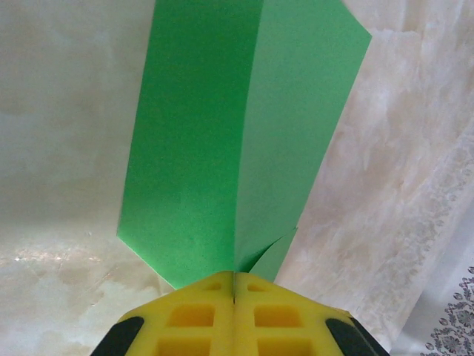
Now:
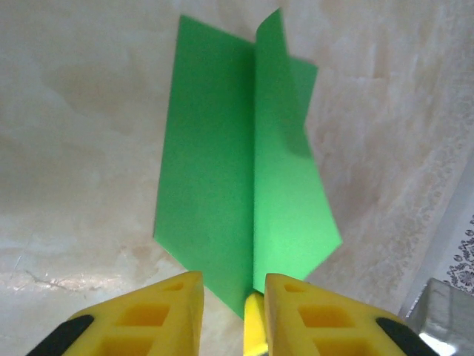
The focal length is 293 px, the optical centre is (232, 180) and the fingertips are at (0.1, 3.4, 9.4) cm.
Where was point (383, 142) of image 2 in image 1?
[411, 117]
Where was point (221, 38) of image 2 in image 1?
out of view
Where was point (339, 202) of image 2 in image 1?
[353, 190]
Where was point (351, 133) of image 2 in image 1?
[371, 106]
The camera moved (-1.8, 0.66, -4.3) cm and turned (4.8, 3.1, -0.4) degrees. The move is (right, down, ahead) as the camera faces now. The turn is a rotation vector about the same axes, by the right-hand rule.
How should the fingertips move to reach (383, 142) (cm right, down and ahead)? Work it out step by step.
Match in image 1: (411, 117)
Lens distortion: small
Without the rotation = (411, 117) rotated by (-4.8, -3.1, 0.4) degrees = (388, 145)
Shift in x = 388 − 383 = 5 px, too small to triangulate
Depth ≈ 28.4 cm
Right of the camera ≈ 14.8 cm
Down from the camera ≈ -3.7 cm
Offset = (right, down, depth) − fingertips = (14.8, -3.7, 28.4) − (0.1, 3.4, 9.4) = (14.7, -7.1, 19.0) cm
Is that point where the fingertips would close? no
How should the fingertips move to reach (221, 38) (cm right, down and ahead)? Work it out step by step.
Match in image 1: out of view, so can't triangulate
Depth ≈ 13.2 cm
Right of the camera = (x − centre x) × depth / focal length = (221 − 232) × 13.2 / 293 = -0.5 cm
Down from the camera = (y − centre y) × depth / focal length = (38 − 180) × 13.2 / 293 = -6.4 cm
Offset = (right, down, depth) − fingertips = (-0.5, -6.4, 13.2) − (0.1, 3.4, 9.4) = (-0.6, -9.8, 3.8) cm
Is that point where the fingertips would close? no
